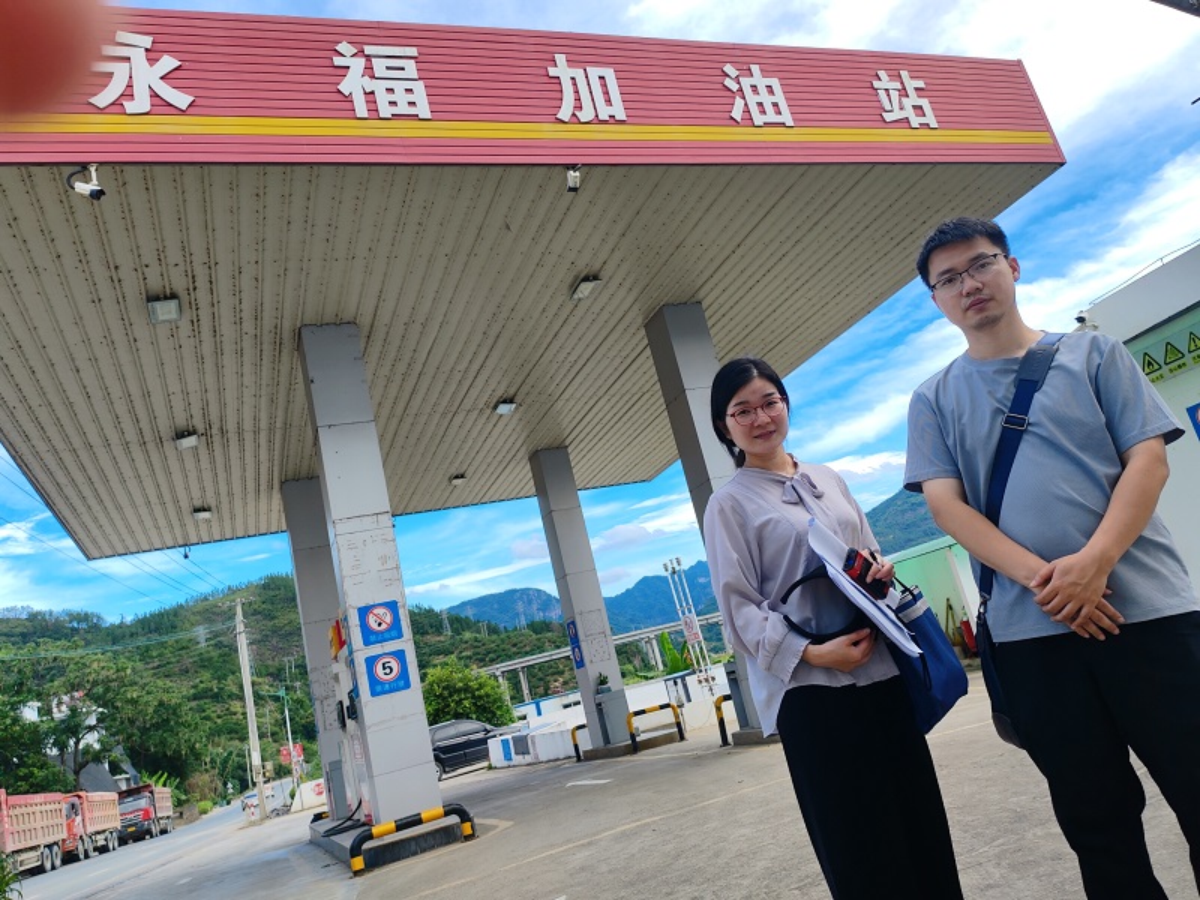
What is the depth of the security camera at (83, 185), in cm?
732.8
